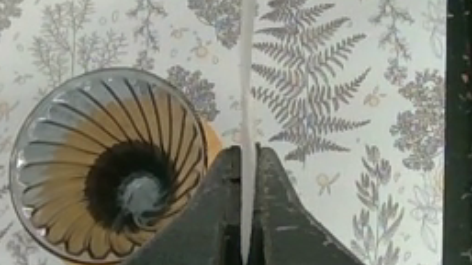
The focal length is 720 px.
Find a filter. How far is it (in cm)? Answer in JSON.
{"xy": [111, 149], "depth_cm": 44.7}
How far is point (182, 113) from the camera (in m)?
0.402
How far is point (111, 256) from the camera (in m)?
0.374
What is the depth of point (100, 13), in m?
0.611
